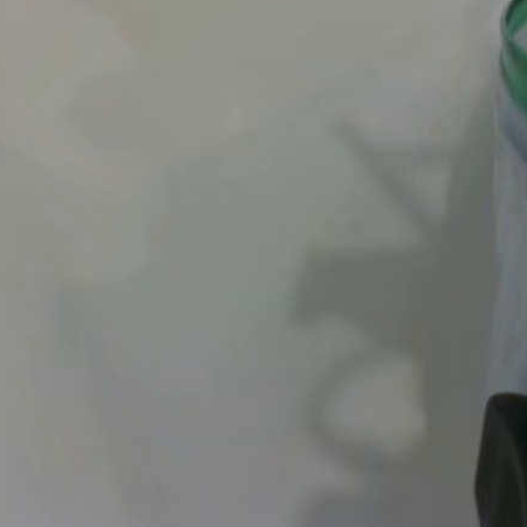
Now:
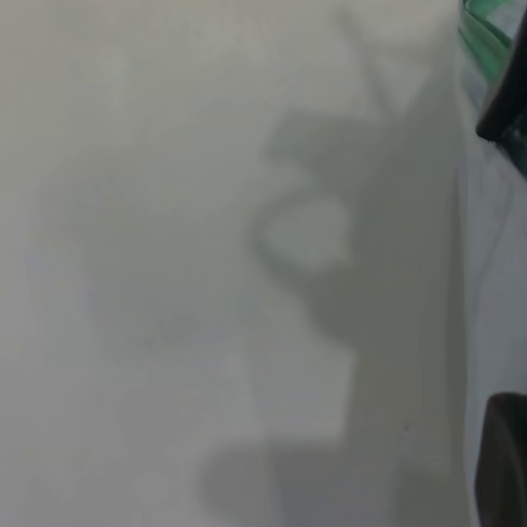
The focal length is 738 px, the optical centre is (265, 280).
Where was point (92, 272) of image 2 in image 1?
[91, 474]
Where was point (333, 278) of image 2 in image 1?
[378, 430]
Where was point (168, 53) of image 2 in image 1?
[140, 196]
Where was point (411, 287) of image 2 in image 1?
[478, 425]
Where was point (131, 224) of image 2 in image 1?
[127, 405]
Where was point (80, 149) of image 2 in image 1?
[58, 326]
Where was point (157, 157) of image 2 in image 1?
[146, 319]
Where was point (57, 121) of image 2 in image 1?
[28, 299]
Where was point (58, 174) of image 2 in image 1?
[37, 361]
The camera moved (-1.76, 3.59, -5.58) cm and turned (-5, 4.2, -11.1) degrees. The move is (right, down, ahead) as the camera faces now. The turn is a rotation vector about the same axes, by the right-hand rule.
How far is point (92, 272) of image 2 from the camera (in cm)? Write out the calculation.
Same point in image 1: (91, 474)
Lens distortion: small
With the camera's turn undone = (91, 474) rotated by (5, -4.2, 11.1) degrees = (8, 368)
Shift in y = 368 - 272 = 96 px
Pixels from centre = 368 - 280 = 88 px
Depth = (focal length × move down - pixels from centre × move ahead) / shift = (738 × 3.59 - 88 × (-5.58)) / 96 = (2649.42 - (-491.04)) / 96 = 3140.46 / 96 = 32.7 cm
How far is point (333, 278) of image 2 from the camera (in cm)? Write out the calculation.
Same point in image 1: (378, 430)
Lens distortion: small
With the camera's turn undone = (378, 430) rotated by (5, -4.2, 11.1) degrees = (298, 377)
Shift in y = 377 - 278 = 99 px
Pixels from centre = 377 - 280 = 97 px
Depth = (focal length × move down - pixels from centre × move ahead) / shift = (738 × 3.59 - 97 × (-5.58)) / 99 = (2649.42 - (-541.26)) / 99 = 3190.68 / 99 = 32.2 cm
